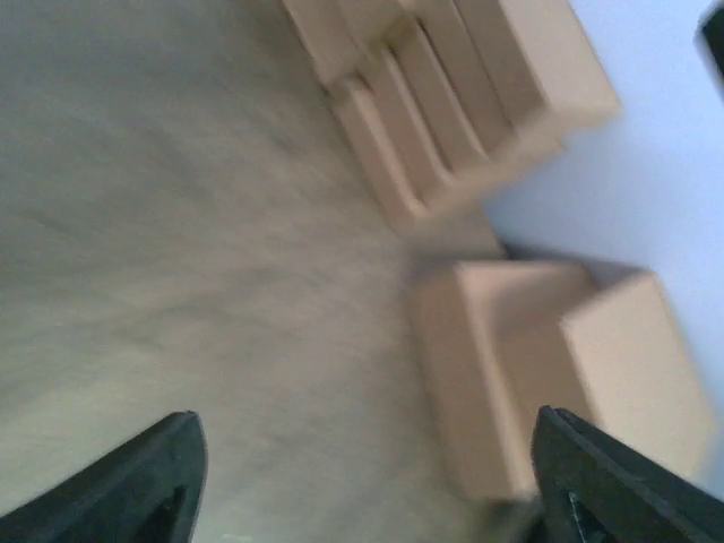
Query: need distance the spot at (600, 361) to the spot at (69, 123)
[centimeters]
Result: about 39.9 centimeters
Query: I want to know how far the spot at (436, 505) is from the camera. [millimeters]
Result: about 348 millimeters
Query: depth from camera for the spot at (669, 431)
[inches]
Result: about 15.4 inches
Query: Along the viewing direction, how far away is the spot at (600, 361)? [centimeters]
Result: about 34.0 centimeters
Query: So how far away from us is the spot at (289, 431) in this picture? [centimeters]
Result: about 28.9 centimeters
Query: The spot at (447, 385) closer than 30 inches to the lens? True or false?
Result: true
